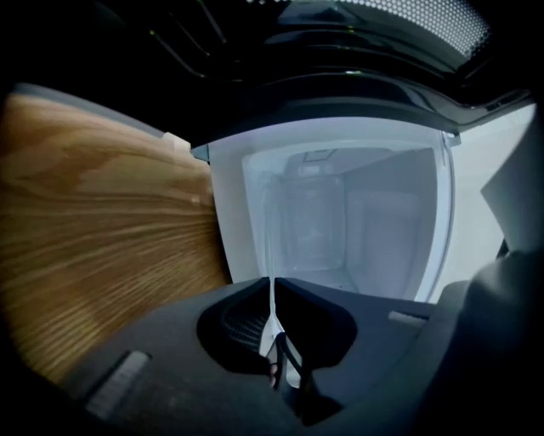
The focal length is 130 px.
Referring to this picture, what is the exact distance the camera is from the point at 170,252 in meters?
0.07

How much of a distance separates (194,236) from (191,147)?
0.07 m

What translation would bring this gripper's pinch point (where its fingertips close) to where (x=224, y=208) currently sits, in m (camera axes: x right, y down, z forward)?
(-0.043, -0.060, -0.020)

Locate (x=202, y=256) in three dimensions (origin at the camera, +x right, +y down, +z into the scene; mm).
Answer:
(-57, 33, 96)

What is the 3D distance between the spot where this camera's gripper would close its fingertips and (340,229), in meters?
0.25

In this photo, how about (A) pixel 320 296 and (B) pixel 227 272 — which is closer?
(A) pixel 320 296

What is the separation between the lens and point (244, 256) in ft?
0.32

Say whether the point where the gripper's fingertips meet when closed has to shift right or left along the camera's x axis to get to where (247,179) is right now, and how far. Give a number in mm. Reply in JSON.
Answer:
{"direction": "left", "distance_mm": 25}

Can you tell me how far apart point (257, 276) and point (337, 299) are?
2.85 inches

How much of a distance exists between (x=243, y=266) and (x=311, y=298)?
58 millimetres

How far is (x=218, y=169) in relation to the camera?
85 mm

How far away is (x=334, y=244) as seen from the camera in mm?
308

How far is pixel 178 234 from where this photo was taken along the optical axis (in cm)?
7.6

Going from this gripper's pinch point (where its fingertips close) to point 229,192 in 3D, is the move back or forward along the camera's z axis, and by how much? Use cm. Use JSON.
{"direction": "back", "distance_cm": 2.3}

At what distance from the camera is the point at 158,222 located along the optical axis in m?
0.06

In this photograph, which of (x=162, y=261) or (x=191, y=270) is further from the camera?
(x=191, y=270)

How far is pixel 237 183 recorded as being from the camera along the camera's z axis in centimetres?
8.6

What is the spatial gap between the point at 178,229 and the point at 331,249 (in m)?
0.33

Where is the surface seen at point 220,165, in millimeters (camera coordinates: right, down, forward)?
(-37, -36, 84)

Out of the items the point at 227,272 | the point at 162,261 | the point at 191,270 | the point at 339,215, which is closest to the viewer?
the point at 162,261

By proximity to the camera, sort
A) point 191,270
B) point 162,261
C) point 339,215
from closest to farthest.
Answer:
point 162,261
point 191,270
point 339,215

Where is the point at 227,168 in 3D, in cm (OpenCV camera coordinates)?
(-3.2, -3.4, 8.4)

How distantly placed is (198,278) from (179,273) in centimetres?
1.9

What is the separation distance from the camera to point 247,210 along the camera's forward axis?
0.09m

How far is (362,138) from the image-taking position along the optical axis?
0.07 m
